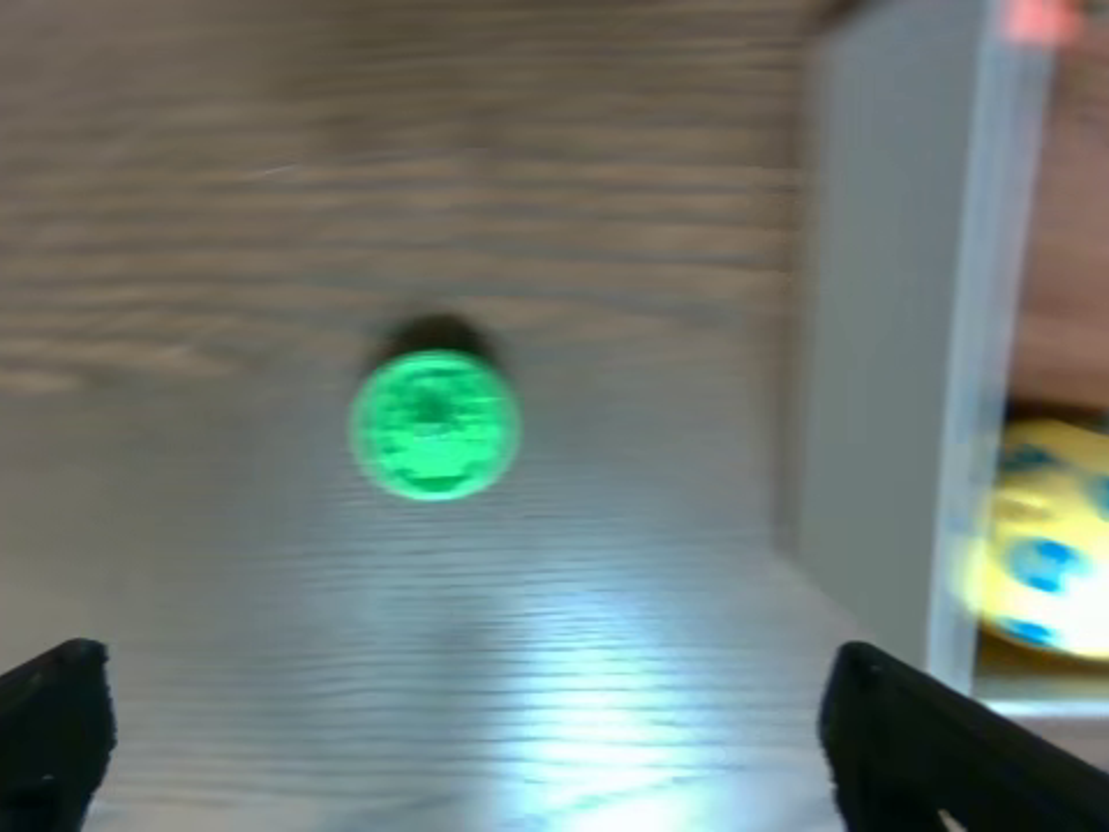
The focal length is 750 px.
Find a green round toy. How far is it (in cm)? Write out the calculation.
Pixel: (437, 426)
Endpoints: (435, 350), (435, 500)
Span in the image = 500 − 350 = 150 px
Physical span ≈ 5.2 cm
Depth = focal length × physical span ÷ span in the image = 750 × 5.2 ÷ 150 = 26.0 cm
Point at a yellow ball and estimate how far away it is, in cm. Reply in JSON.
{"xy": [1080, 558], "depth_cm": 18.0}
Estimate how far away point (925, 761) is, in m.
0.08
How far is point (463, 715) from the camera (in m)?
0.30
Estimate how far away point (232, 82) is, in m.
0.26
